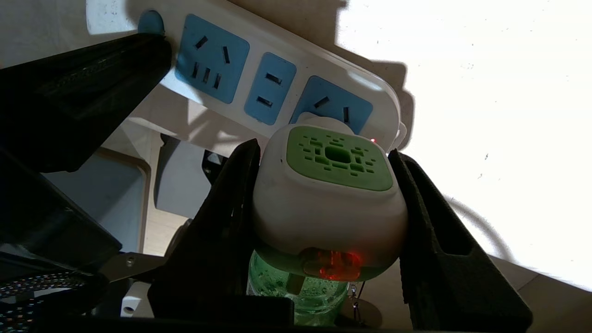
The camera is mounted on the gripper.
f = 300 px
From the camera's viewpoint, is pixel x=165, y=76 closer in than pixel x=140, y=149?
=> yes
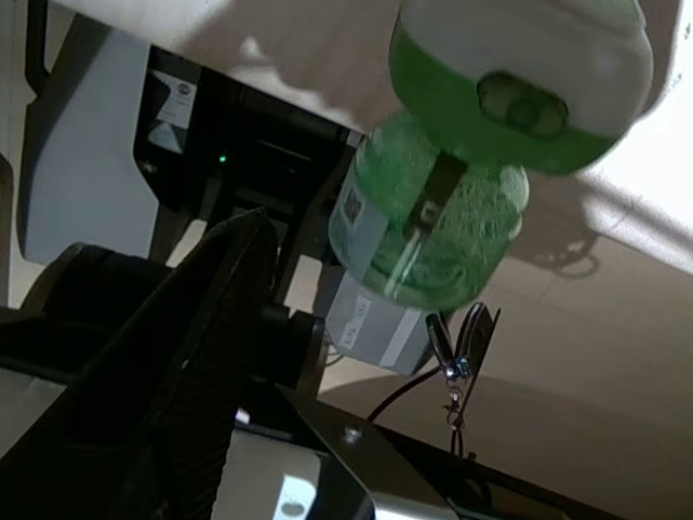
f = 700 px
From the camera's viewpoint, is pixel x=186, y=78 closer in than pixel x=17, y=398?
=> no
